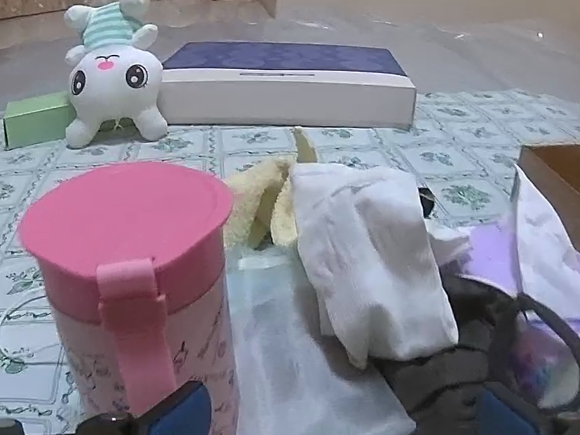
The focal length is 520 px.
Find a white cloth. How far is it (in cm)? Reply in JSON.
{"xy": [365, 248], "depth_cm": 27.2}
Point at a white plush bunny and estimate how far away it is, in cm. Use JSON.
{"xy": [114, 78], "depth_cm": 53.0}
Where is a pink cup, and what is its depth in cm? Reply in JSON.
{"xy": [125, 242], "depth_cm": 18.0}
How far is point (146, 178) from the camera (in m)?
0.223
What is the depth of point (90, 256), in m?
0.170
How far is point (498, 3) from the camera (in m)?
1.434
